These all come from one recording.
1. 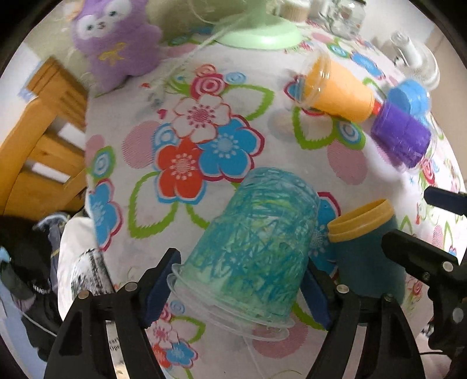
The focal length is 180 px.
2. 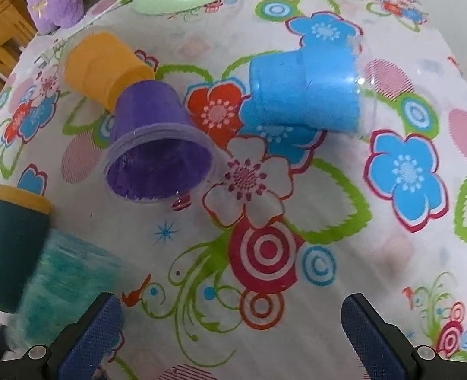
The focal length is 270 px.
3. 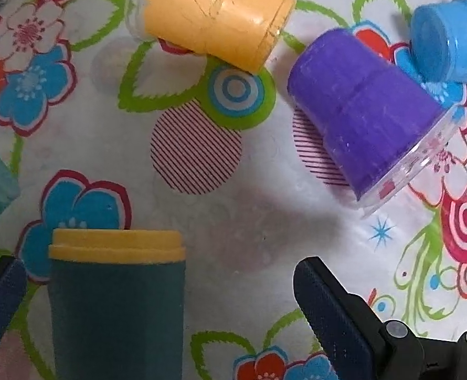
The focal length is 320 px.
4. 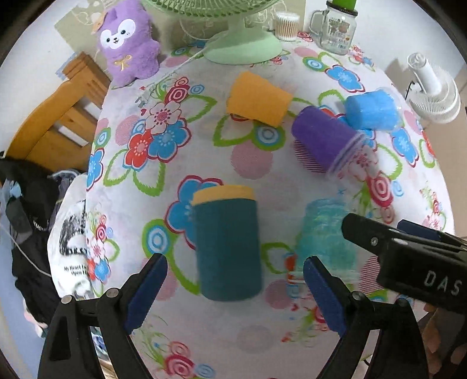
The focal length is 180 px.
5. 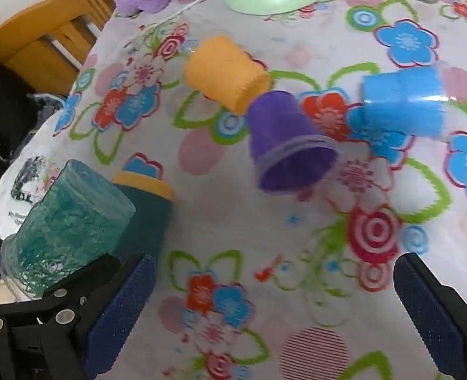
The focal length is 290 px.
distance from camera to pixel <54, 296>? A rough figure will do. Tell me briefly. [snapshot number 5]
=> Close to 109 mm.
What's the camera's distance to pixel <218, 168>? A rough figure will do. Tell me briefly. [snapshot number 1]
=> About 174 mm.
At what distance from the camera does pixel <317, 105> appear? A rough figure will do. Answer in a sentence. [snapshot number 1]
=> It's roughly 153 mm from the lens.
